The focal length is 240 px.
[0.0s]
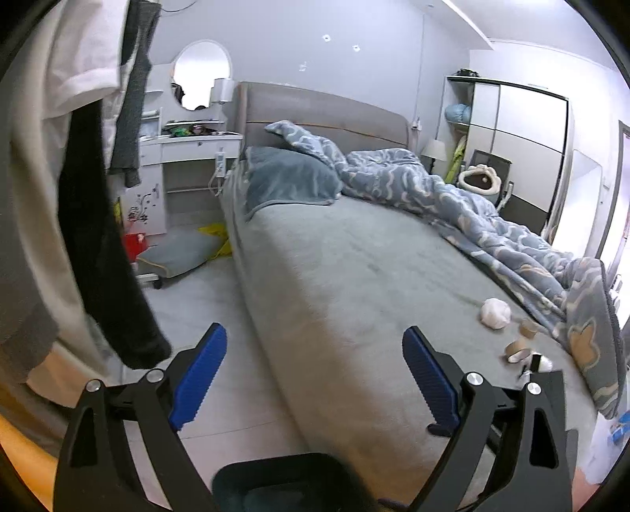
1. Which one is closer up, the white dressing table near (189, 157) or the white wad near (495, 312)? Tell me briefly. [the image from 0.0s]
The white wad, I think.
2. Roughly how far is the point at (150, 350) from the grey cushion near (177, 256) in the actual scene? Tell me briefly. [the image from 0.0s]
approx 32.9 in
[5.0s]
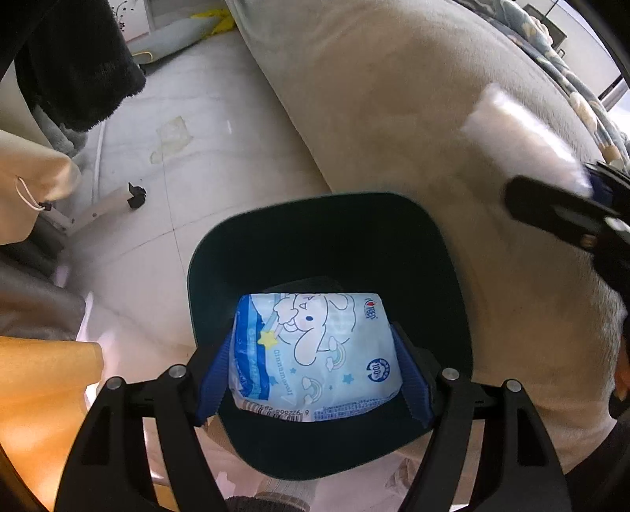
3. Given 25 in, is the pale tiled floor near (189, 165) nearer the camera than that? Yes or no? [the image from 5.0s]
Yes
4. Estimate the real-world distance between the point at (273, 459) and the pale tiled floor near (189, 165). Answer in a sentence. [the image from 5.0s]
They're about 22.7 in apart.
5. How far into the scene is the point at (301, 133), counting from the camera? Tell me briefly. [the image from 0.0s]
Approximately 47.2 in.
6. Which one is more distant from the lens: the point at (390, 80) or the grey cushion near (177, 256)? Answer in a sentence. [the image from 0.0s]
It would be the point at (390, 80).
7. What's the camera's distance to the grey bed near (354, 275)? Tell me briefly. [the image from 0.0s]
Depth: 19.8 in.
